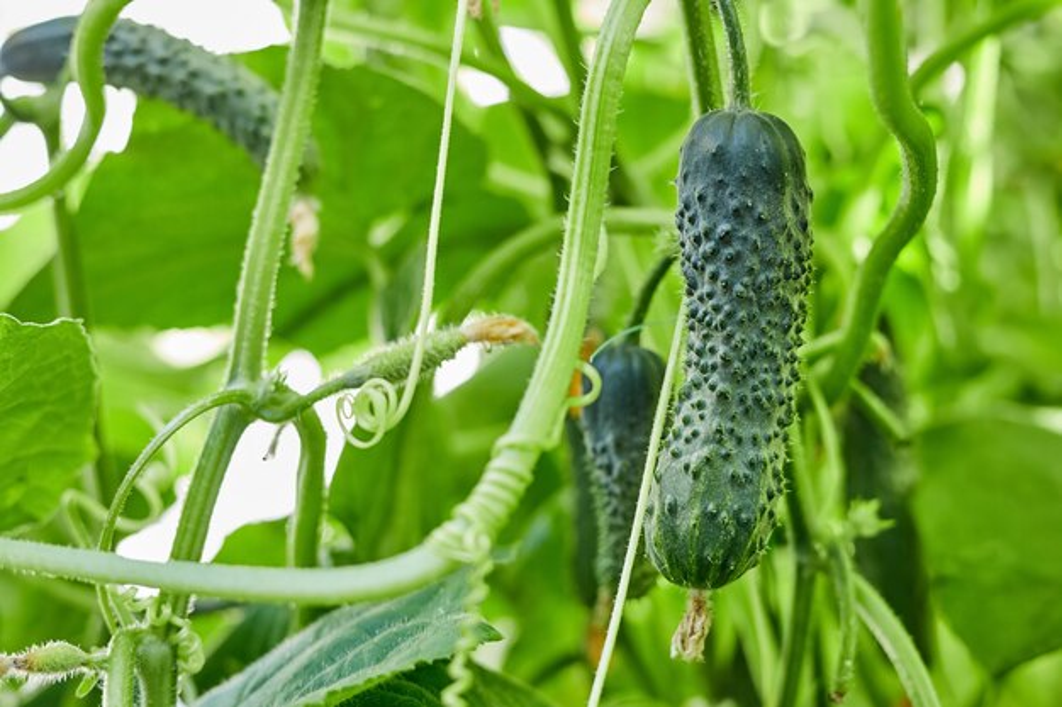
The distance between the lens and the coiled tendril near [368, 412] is 561mm.
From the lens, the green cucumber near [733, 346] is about 529mm away.
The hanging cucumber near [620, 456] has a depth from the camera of 606mm.
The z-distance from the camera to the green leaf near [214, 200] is 836mm.
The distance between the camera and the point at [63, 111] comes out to 694mm.
